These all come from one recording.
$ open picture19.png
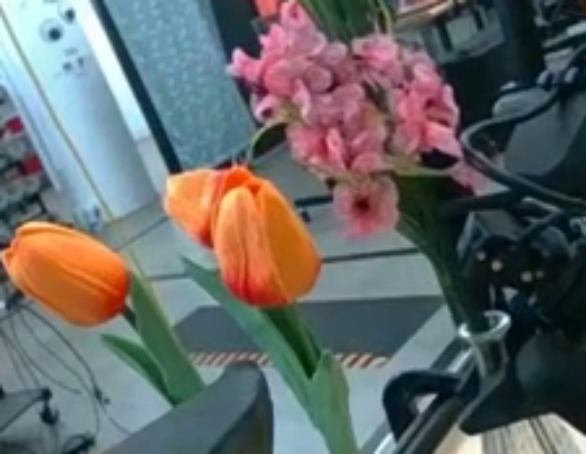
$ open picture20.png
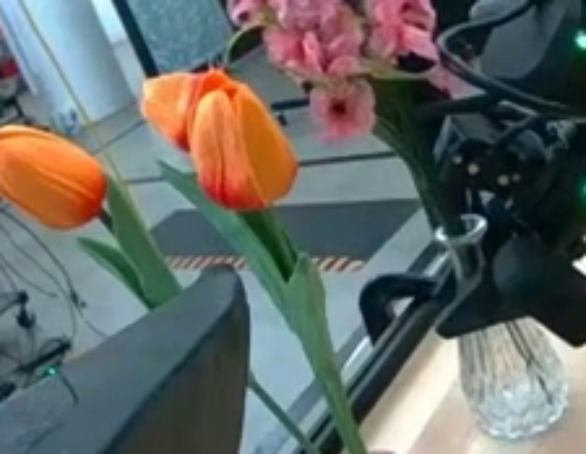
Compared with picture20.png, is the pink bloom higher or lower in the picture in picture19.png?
lower
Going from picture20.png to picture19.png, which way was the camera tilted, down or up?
up
